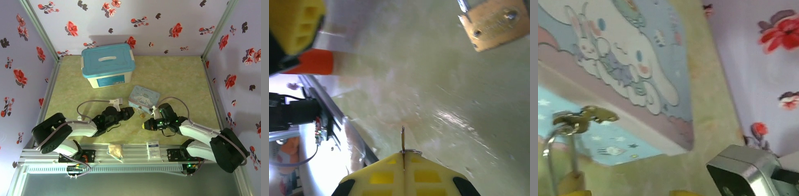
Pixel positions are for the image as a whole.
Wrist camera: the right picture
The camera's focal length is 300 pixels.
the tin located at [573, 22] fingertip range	0.085 metres
